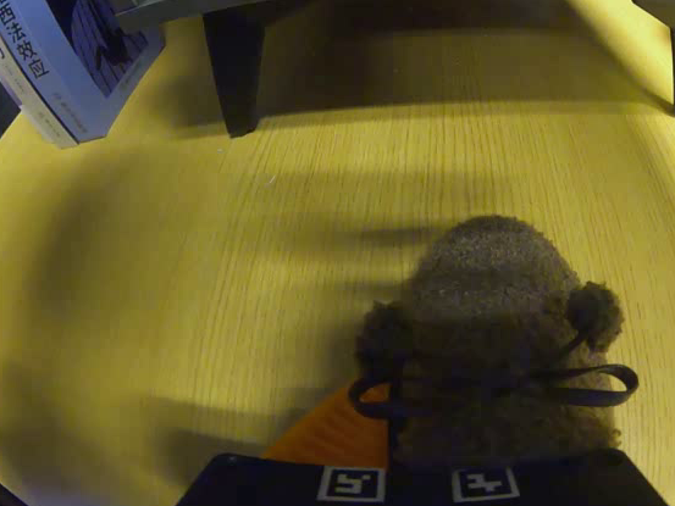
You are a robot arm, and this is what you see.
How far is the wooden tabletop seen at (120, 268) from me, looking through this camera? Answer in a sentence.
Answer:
Seen from the camera, the wooden tabletop seen at (120, 268) lies at a depth of 22.8cm.
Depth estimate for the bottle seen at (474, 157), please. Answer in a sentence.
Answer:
I can't see the bottle here.
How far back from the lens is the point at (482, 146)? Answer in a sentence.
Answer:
The distance from the camera to the point at (482, 146) is 21.9cm.
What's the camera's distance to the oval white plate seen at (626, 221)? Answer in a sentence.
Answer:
I can't answer that: there isn't an oval white plate in the photo.
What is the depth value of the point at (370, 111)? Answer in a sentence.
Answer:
The estimated depth of the point at (370, 111) from the camera is 24.6cm.
